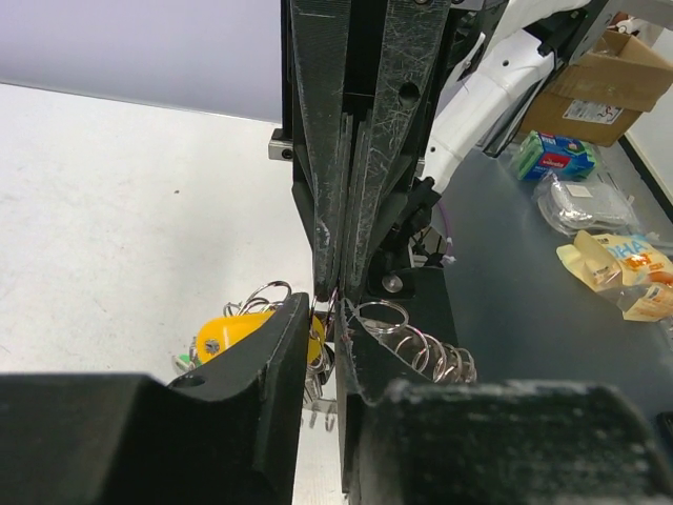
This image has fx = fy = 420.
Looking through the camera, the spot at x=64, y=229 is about 539 mm away.
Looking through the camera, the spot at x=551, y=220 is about 727 mm away.
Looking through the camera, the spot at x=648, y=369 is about 608 mm away.
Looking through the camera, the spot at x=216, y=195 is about 624 mm away.
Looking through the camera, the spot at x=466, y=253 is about 666 mm away.
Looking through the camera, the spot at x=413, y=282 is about 603 mm away.
